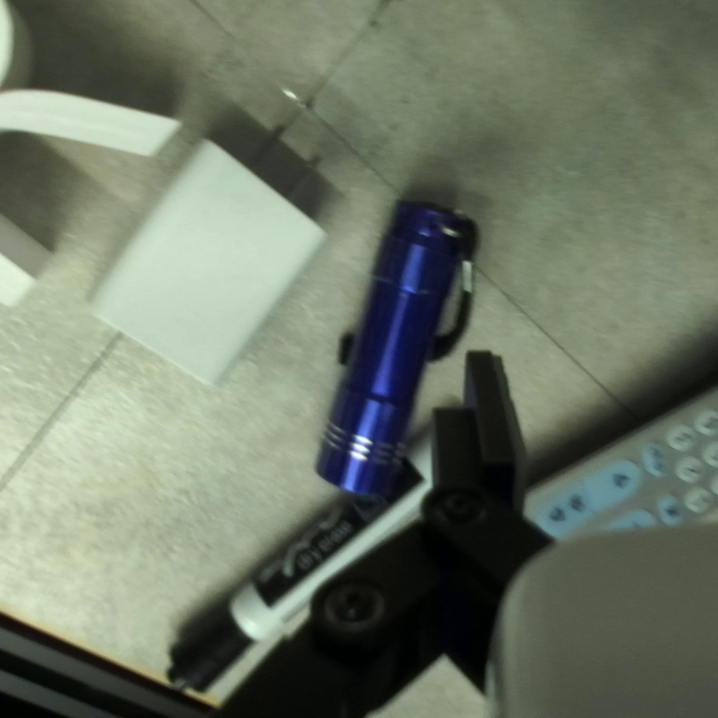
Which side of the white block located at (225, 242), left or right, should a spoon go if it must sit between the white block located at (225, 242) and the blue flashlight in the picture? Right.
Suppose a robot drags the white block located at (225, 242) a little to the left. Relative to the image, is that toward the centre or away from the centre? Away from the centre.
